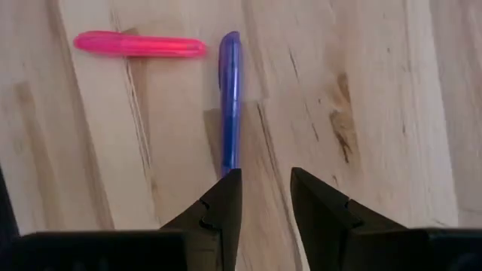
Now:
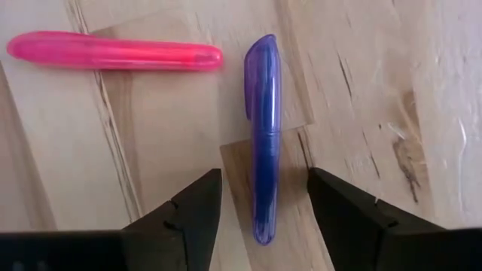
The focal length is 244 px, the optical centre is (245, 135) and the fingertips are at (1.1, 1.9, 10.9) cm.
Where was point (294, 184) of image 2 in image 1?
[254, 142]
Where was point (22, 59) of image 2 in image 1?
[82, 50]
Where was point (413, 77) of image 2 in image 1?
[346, 63]
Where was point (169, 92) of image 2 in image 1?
[169, 72]
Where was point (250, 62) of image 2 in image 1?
[222, 51]
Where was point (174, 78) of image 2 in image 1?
[173, 62]
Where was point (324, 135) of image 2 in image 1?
[276, 106]
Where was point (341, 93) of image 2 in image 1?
[290, 74]
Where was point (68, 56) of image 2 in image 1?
[108, 46]
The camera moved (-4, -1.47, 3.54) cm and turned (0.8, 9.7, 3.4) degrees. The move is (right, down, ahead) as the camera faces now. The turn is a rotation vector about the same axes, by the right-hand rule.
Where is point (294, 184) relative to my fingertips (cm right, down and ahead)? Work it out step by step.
Match in image 1: (254, 142)
Lens distortion: small
Corrected for the turn = (254, 142) rotated by (-0.8, -9.7, -3.4) degrees = (213, 146)
Shift in x = 213 - 294 = -81 px
Pixels from centre = 213 - 245 = -32 px
Depth = (focal length * move right - pixels from centre * move ahead) / shift = (244 * (-4) - (-32) * 3.54) / (-81) = (-976 - (-113.28)) / (-81) = -862.72 / (-81) = 10.7 cm
Right of the camera = (x - centre x) * depth / focal length = (294 - 245) * 10.7 / 244 = 2.1 cm
Down from the camera = (y - centre y) * depth / focal length = (184 - 135) * 10.7 / 244 = 2.1 cm
Offset = (right, down, depth) - fingertips = (2.1, 2.1, 10.7) - (1.1, 1.9, 10.9) = (1.0, 0.2, -0.2) cm
Is that point where the fingertips would close? yes
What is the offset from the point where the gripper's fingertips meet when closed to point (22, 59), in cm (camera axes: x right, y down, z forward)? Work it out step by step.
Match in image 1: (82, 50)
Lens distortion: small, but the parallax is too slight for a reliable depth
Depth: about 9.8 cm
Right of the camera = (x - centre x) * depth / focal length = (22 - 245) * 9.8 / 244 = -9.0 cm
Down from the camera = (y - centre y) * depth / focal length = (59 - 135) * 9.8 / 244 = -3.1 cm
Offset = (right, down, depth) - fingertips = (-9.0, -3.1, 9.8) - (1.1, 1.9, 10.9) = (-10.1, -5.0, -1.1) cm
Is that point where the fingertips would close? no
